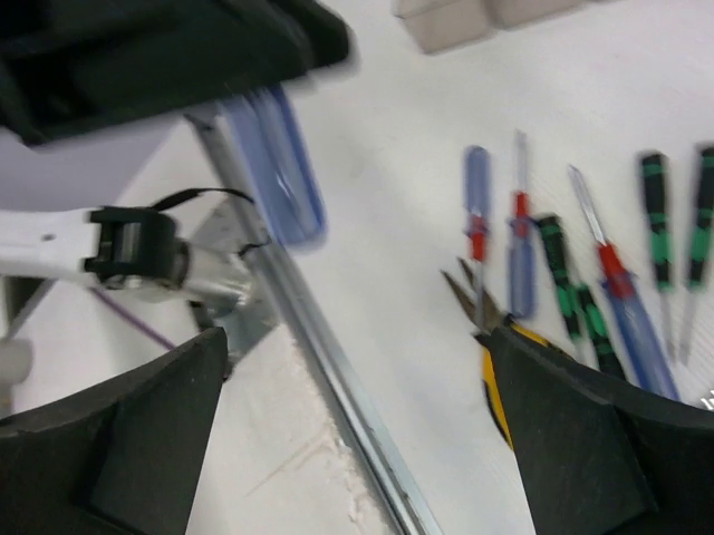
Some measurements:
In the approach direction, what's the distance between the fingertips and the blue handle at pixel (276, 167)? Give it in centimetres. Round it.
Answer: 3 centimetres forward.
